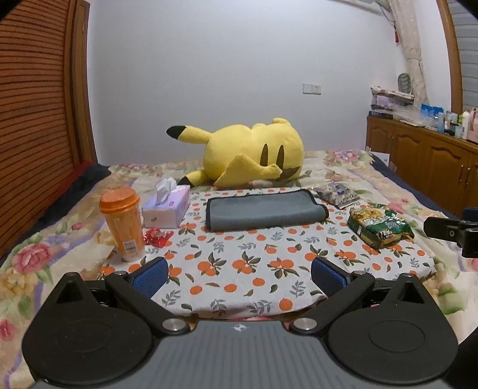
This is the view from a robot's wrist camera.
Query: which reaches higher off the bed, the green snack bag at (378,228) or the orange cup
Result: The orange cup.
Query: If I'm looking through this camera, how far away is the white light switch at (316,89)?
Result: 168.5 centimeters.
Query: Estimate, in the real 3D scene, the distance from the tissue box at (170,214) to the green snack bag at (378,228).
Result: 48.5 centimeters.
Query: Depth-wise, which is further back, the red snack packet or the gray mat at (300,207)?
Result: The gray mat.
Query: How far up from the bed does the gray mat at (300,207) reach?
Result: 2.8 centimeters.
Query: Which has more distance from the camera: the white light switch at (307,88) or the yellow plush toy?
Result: The white light switch.
